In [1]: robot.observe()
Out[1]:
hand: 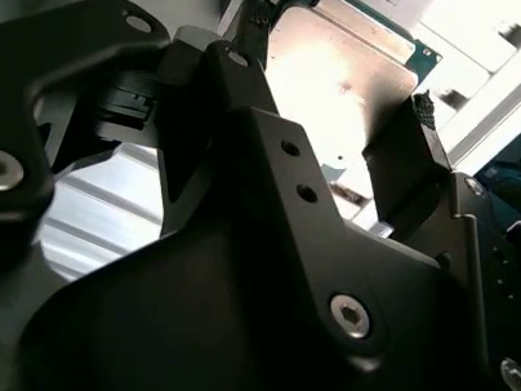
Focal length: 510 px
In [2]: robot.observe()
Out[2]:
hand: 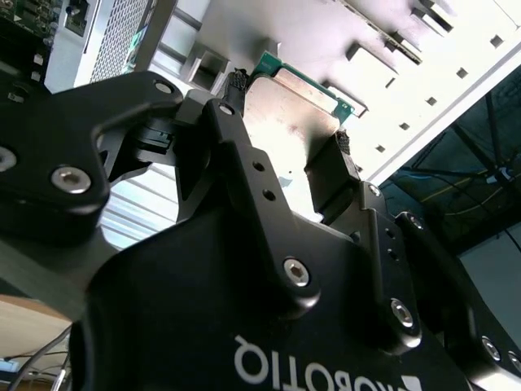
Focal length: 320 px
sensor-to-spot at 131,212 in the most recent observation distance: 51 cm
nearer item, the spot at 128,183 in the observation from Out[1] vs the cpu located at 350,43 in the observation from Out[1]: the cpu located at 350,43 in the observation from Out[1]
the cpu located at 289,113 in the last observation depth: 15 cm
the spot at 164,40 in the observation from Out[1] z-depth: 11 cm
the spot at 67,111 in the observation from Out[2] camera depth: 8 cm
